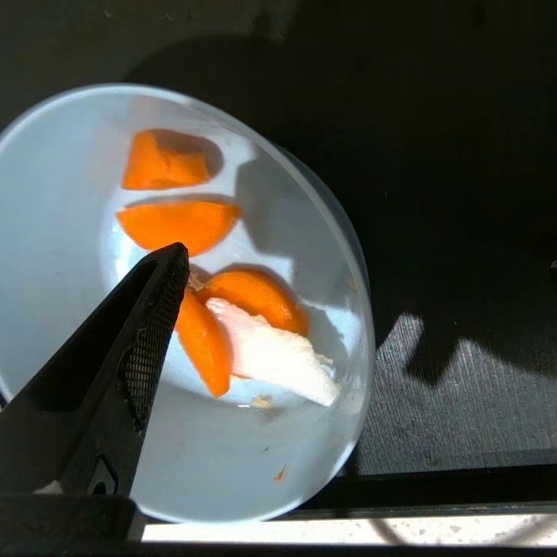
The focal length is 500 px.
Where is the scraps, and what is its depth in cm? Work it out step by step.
Pixel: (181, 225)
Edge pixels: (121, 228), (232, 228)
Apparent size = 232 − 121 = 111 px
Actual size ≈ 3.3 cm
Distance = focal length × actual size / apparent size = 500 × 3.3 / 111 = 14.9 cm
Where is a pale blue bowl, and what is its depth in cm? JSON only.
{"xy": [46, 233], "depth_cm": 14.6}
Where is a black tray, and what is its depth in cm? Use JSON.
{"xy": [486, 155], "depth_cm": 14.1}
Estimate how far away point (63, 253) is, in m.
0.15
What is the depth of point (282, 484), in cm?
12.9
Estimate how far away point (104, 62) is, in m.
0.17
